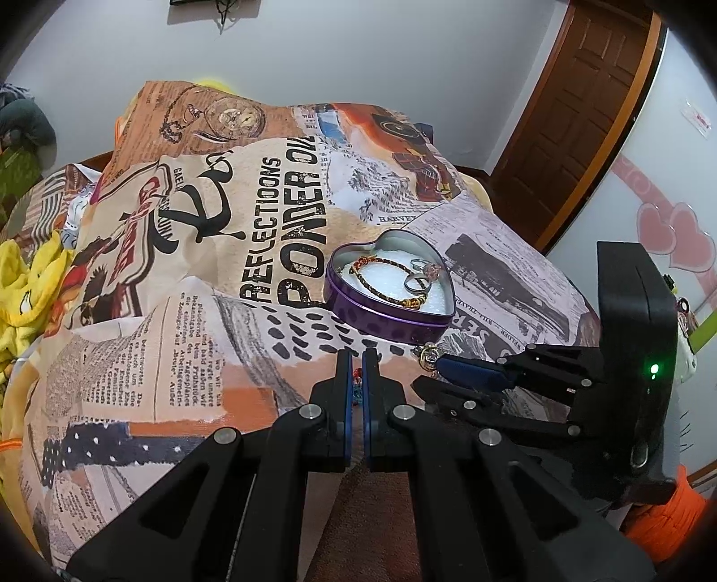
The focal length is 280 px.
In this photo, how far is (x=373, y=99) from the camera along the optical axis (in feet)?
4.077

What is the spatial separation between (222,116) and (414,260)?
46.8 centimetres

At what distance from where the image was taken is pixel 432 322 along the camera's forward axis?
0.604 ft

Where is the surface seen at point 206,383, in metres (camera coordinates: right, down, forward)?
(-0.073, 0.045, 0.112)

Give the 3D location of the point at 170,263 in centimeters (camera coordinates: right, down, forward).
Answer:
(-14.1, -1.8, 17.0)

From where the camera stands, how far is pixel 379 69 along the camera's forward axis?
1096 mm

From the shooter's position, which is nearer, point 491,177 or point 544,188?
point 544,188

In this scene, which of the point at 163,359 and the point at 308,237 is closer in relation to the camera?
the point at 163,359

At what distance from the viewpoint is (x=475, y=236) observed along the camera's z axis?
0.316 meters

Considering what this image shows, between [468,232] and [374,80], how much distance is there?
1.314 metres

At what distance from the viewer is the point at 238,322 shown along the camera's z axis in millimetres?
145

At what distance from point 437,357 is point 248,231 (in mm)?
194

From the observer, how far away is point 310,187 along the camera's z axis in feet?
0.941

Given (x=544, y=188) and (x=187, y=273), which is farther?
(x=544, y=188)

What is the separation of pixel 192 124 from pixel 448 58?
1514mm

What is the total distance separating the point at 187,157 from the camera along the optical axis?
33.4 centimetres

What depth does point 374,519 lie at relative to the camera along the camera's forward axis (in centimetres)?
9.4

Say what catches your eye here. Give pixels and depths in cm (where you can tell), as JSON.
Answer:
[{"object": "wooden door", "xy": [583, 112]}, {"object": "newspaper-print spread", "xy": [179, 314], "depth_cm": 12.8}, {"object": "purple heart-shaped tin", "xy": [381, 320], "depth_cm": 18.7}]
